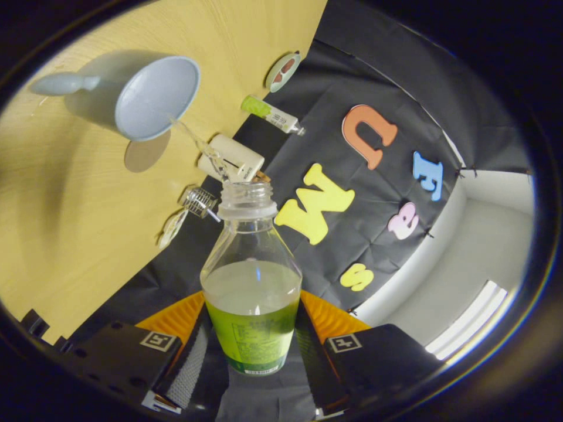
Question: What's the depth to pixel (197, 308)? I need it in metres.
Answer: 0.098 metres

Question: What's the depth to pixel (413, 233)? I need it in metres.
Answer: 1.062 metres

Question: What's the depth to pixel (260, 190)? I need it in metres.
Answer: 0.100 metres

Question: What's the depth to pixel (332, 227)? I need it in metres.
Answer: 0.935 metres

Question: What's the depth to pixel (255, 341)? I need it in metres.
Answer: 0.092 metres

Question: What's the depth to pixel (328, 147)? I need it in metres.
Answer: 0.780 metres

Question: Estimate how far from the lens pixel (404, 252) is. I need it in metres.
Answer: 1.109 metres

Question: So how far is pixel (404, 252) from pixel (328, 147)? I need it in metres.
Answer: 1.001 metres

